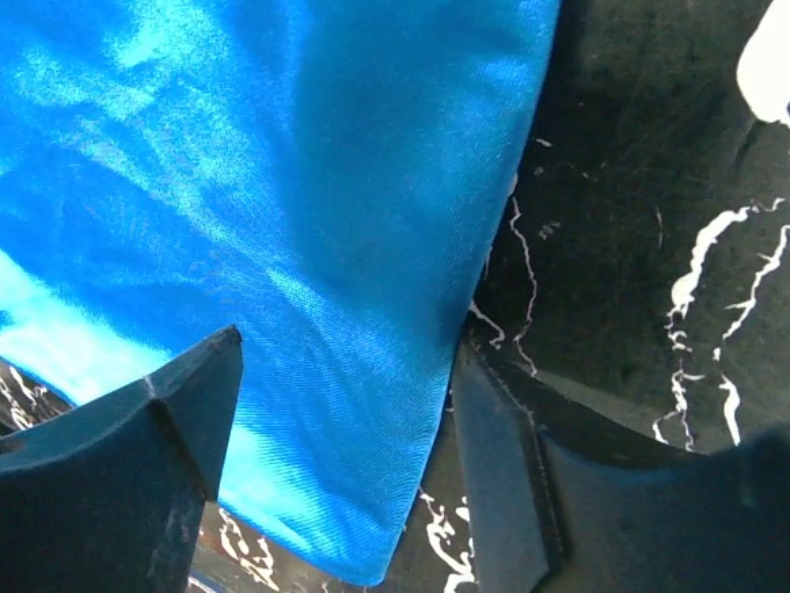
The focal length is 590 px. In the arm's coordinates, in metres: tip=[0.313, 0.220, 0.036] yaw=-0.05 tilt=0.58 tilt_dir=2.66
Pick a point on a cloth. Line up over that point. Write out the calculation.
Cloth: at (209, 121)
Where the gripper would land: (369, 311)
Error right in the image: about -0.049 m
Error up in the image: about 0.043 m
Image right, in the arm's axes = (cos(yaw), sin(yaw)) = (cos(-0.05), sin(-0.05)) = (0.999, -0.050)
Image up, in the arm's axes = (-sin(yaw), cos(yaw)) = (0.050, 0.999)
Move = error right * image right + error up * image up = -0.049 * (0.999, -0.050) + 0.043 * (0.050, 0.999) = (-0.047, 0.045) m
Goal = tip + move = (0.313, 0.220) + (-0.047, 0.045) = (0.266, 0.265) m
Distance to move = sqrt((-0.047)^2 + 0.045^2) = 0.065 m
Lined up already (within 0.02 m)? 0.065 >= 0.02, so no
